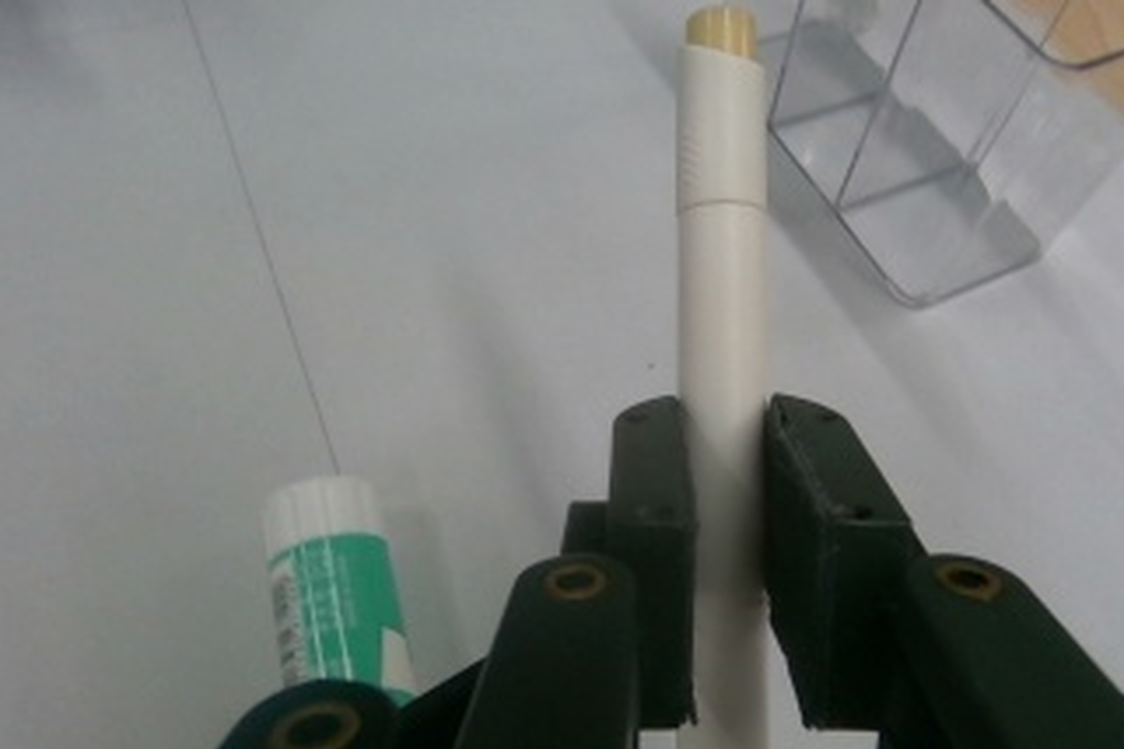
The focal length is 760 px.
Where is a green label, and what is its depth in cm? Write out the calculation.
Position in the image: (334, 603)
Edges: (280, 628), (401, 615)
Span in pixels = √((401 − 280)² + (628 − 615)²) = 122 px
Real span ≈ 2.3 cm
Depth = focal length × real span ÷ span in pixels = 760 × 2.3 ÷ 122 = 14.3 cm
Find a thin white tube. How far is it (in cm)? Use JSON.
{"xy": [723, 78], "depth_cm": 9.2}
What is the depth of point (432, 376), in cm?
20.6
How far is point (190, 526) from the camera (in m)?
0.182
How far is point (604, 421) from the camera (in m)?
0.204
